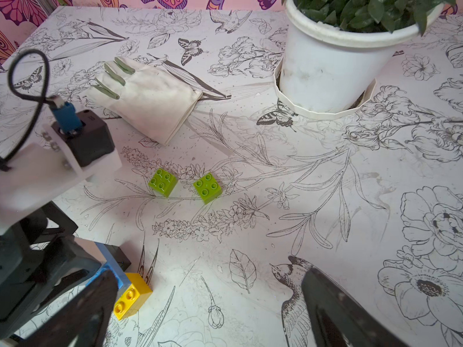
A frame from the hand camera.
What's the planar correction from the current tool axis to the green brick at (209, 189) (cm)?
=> 0.2 to the left, 6.3 down
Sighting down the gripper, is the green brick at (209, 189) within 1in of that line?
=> no
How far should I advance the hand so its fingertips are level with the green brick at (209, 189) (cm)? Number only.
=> 17.9
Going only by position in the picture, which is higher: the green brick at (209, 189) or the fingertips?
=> the green brick at (209, 189)
